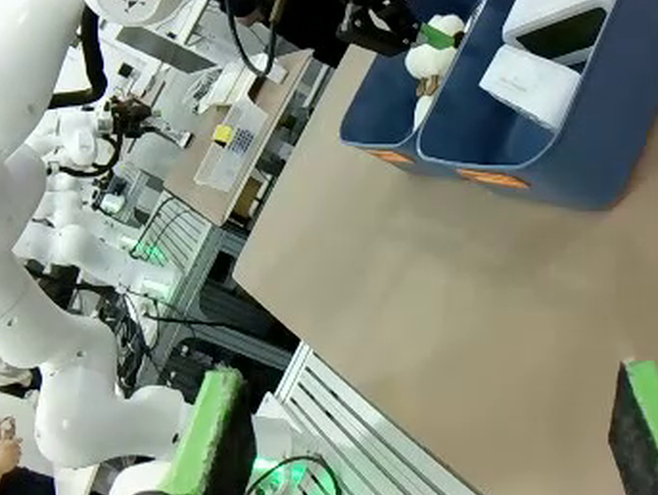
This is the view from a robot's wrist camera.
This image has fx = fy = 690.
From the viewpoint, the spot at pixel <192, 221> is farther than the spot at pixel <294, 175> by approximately 109.1 centimetres.
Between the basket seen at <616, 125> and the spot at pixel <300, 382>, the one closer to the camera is the basket seen at <616, 125>.
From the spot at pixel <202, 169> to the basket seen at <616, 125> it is 194.4 centimetres.
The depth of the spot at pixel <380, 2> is 55.6 centimetres.
